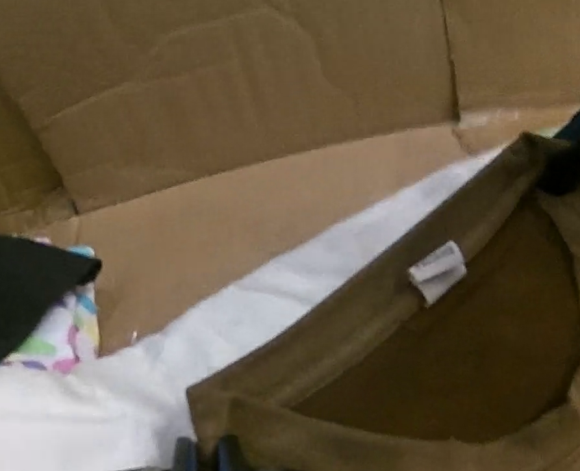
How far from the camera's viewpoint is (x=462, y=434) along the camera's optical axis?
142 mm

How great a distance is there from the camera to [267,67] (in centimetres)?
29.5

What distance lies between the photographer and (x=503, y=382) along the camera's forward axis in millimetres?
153

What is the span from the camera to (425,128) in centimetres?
33.3

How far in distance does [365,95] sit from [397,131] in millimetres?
37

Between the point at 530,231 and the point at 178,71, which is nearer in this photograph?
the point at 530,231

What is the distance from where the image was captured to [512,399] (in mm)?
149

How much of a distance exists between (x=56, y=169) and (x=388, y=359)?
0.861 feet

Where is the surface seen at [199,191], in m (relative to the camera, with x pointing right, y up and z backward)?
(-0.060, 0.030, -0.325)

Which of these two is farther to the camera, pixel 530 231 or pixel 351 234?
pixel 351 234

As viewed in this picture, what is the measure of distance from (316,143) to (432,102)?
3.48 inches

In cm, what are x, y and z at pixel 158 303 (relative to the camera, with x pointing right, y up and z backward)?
(-7.2, -3.7, -25.8)

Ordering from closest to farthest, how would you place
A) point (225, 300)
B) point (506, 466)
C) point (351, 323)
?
1. point (506, 466)
2. point (351, 323)
3. point (225, 300)

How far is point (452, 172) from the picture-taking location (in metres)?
0.261

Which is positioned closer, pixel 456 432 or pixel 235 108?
pixel 456 432

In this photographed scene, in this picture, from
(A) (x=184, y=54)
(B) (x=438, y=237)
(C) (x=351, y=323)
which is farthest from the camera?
(A) (x=184, y=54)

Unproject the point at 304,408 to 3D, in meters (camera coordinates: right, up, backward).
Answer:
(0.006, -0.057, -0.154)

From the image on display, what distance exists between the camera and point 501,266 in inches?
7.46

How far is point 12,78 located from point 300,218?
0.199 m

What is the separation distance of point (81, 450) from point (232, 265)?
14.2 centimetres

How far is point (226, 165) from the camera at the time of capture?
335 millimetres

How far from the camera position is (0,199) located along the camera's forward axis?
12.14 inches

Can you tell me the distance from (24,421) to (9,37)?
0.226 m
